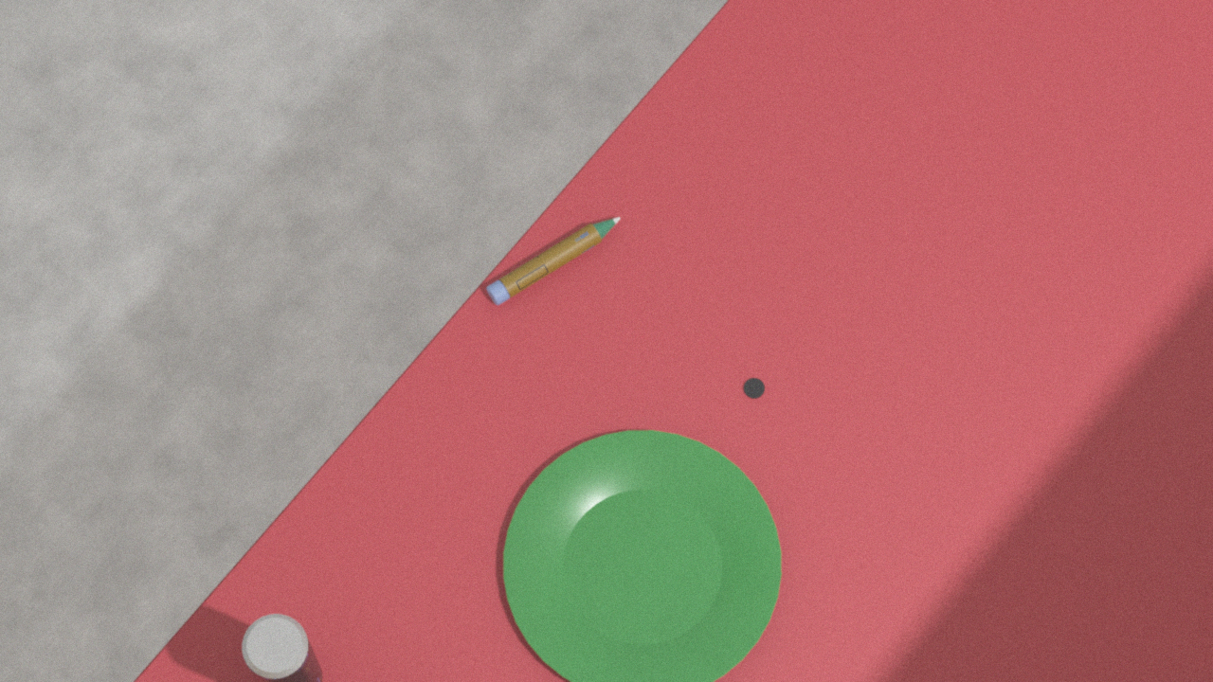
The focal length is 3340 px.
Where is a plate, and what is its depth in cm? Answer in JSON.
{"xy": [642, 561], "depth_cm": 282.4}
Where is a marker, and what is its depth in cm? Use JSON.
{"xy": [549, 260], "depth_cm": 289.2}
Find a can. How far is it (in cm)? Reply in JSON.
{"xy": [280, 651], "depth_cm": 267.2}
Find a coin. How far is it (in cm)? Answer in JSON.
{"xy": [753, 387], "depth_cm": 287.2}
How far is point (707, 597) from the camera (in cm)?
281.4
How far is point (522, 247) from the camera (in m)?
2.915
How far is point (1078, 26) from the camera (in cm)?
297.3
